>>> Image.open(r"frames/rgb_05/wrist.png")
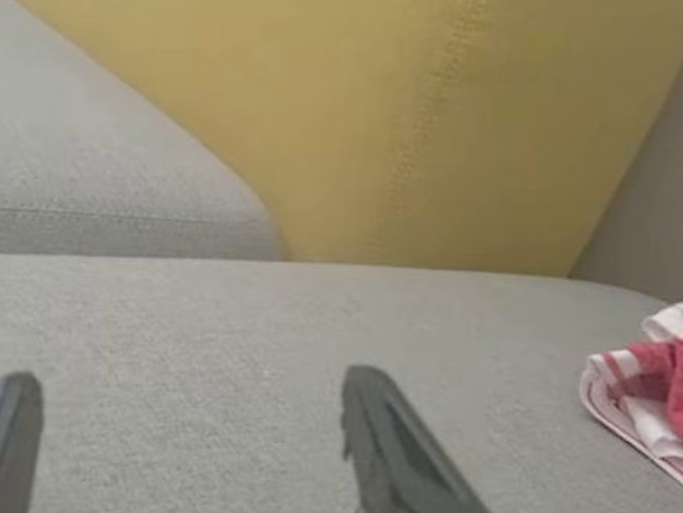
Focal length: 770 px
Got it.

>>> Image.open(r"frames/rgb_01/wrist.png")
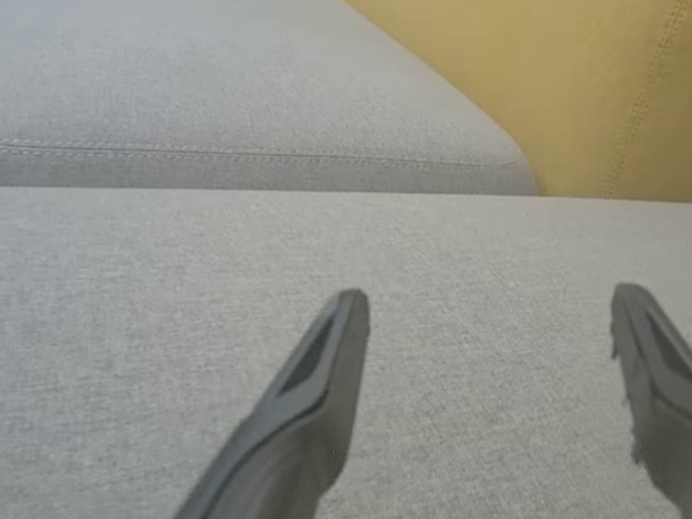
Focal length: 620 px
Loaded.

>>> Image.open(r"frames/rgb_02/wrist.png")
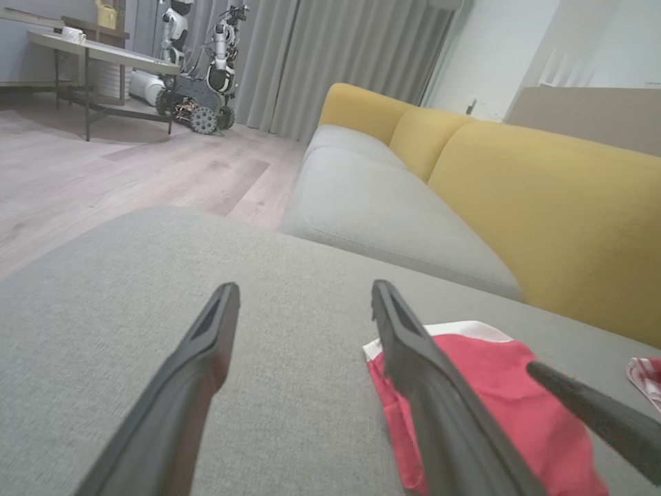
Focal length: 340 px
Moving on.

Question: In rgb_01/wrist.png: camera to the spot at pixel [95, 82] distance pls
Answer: 54.1 cm

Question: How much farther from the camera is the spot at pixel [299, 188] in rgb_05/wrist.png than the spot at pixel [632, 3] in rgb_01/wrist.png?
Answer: 16.2 cm

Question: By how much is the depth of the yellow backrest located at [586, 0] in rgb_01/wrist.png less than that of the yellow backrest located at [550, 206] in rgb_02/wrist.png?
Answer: 24.5 cm

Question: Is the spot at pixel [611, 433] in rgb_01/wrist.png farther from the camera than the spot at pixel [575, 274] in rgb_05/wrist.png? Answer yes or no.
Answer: no

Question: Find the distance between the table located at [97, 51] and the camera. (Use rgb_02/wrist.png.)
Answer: 156.9 cm

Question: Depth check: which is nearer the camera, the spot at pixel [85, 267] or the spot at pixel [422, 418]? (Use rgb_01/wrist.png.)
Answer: the spot at pixel [422, 418]

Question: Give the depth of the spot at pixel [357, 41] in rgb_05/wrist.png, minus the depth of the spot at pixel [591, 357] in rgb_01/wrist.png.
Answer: 42.2 cm

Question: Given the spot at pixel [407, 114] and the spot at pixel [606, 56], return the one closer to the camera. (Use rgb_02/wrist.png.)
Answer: the spot at pixel [606, 56]

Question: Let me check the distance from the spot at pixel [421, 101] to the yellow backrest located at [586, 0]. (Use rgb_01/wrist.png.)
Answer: 20.7 cm

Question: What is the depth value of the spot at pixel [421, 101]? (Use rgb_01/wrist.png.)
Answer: 65.8 cm

